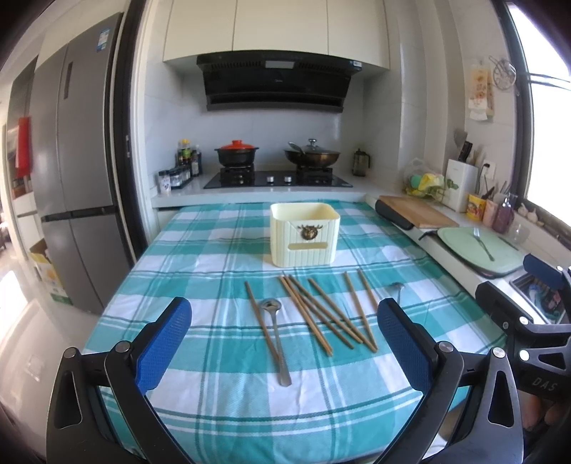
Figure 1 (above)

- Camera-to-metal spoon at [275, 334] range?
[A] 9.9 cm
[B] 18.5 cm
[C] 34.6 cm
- C
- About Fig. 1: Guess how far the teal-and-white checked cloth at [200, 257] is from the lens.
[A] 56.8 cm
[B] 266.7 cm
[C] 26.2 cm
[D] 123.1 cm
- A
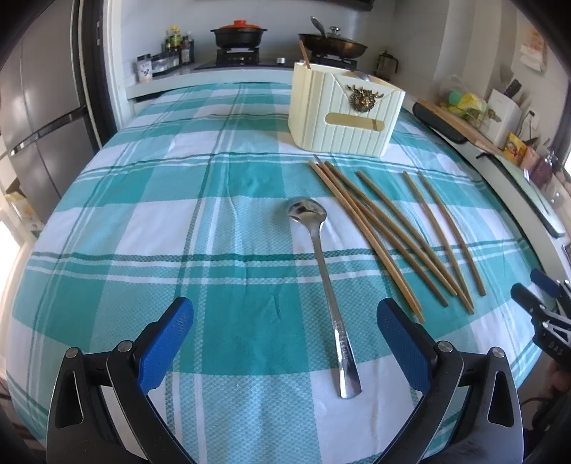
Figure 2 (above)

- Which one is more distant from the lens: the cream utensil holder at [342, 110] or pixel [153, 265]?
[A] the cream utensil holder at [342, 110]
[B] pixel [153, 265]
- A
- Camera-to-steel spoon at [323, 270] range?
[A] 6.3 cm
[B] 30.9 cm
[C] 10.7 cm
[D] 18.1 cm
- D
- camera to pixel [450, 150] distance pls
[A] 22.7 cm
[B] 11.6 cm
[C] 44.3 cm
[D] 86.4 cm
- C
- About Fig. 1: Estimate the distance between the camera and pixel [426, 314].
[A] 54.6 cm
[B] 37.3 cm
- B
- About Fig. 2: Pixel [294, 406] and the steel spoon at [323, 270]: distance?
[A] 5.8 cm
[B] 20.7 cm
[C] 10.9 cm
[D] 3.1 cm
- C
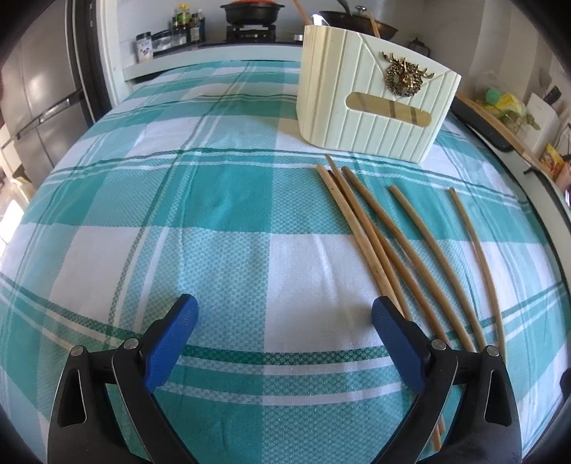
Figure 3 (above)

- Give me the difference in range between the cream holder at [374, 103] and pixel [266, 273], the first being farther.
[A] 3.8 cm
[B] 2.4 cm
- A
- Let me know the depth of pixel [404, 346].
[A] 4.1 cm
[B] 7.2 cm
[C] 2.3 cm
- B
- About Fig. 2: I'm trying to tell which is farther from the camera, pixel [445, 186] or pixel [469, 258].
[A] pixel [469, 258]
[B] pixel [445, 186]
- B
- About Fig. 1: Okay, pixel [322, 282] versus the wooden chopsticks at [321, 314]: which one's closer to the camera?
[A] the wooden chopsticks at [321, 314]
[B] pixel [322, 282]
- A
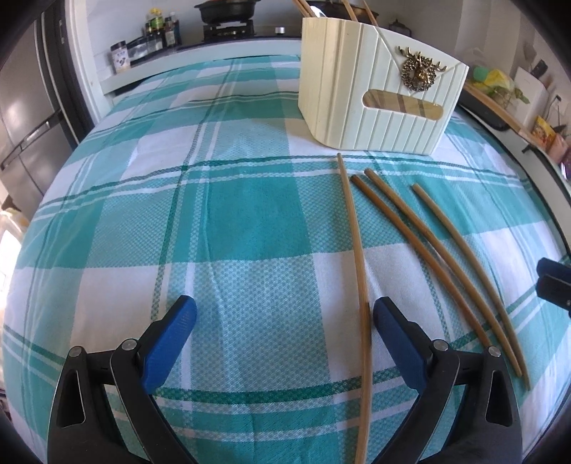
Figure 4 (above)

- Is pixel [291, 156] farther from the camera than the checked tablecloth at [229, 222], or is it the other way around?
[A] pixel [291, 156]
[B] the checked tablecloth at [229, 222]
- A
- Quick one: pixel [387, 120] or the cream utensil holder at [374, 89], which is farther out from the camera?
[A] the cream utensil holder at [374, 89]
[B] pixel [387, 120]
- B
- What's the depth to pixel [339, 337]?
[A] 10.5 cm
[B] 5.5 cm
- A
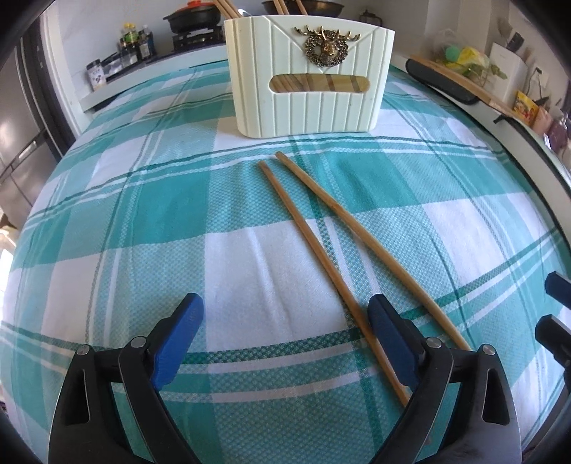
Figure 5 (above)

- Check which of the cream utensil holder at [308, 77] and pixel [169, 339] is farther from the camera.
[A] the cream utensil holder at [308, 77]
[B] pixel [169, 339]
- A
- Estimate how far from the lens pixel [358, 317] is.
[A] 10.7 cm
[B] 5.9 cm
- A
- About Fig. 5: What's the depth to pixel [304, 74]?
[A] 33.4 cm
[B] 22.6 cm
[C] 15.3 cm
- C
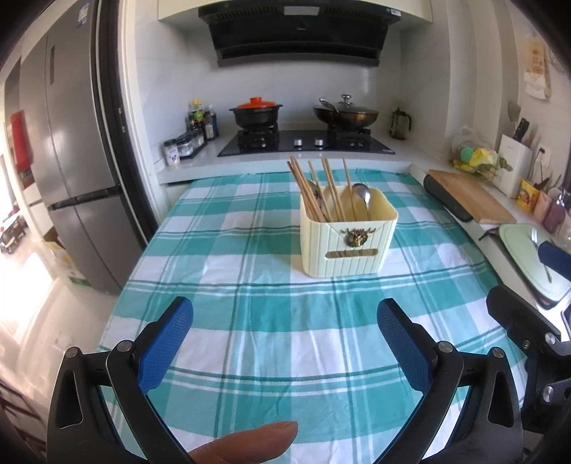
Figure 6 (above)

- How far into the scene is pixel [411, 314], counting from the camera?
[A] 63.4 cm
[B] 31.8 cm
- B
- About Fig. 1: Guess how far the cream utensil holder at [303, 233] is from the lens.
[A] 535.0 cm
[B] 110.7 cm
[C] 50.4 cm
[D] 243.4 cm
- C
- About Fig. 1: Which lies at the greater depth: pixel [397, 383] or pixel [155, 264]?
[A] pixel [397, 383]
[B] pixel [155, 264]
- B
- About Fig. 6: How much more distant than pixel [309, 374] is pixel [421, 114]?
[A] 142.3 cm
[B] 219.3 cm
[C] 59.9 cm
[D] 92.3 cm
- C
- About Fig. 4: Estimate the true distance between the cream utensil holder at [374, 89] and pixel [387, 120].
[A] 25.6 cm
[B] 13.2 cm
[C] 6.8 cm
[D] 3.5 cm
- D
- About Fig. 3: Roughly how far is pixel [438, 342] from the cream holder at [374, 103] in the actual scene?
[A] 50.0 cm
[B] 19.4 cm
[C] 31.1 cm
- B
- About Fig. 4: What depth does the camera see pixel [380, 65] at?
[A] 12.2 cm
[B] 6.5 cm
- A
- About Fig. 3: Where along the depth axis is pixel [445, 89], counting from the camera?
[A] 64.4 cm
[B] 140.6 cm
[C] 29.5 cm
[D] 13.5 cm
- D
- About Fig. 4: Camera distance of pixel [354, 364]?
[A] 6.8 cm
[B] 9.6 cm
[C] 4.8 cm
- B
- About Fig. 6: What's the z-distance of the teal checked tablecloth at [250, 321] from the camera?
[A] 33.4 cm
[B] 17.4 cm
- A
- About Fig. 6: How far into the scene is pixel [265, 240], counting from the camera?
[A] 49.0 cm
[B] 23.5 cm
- A
